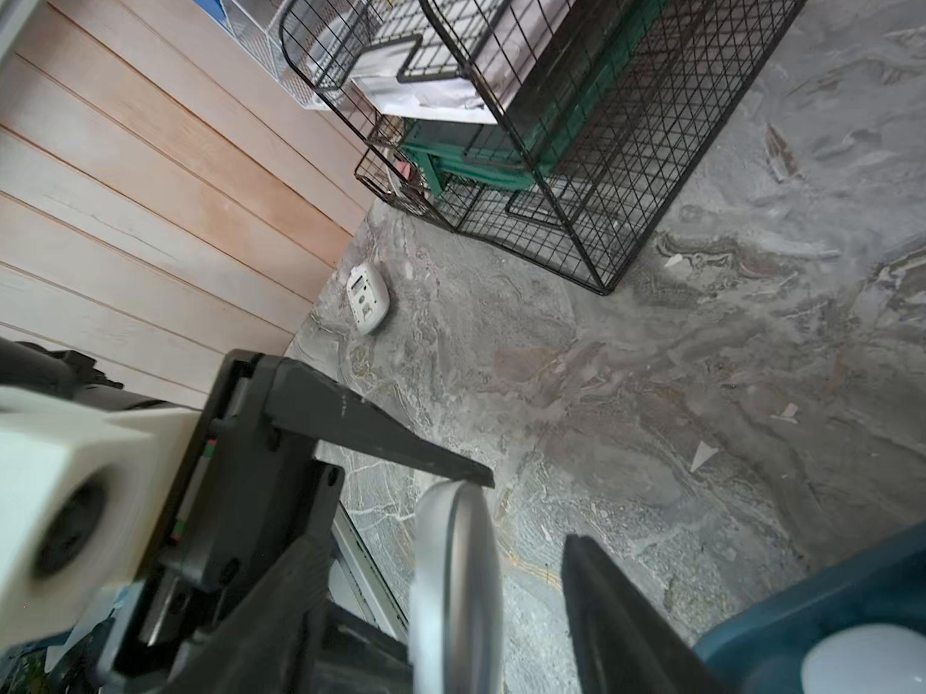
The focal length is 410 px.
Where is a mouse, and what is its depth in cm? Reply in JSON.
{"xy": [456, 583], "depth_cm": 9.7}
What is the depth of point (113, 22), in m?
0.485
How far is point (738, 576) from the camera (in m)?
0.214
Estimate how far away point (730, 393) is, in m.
0.248
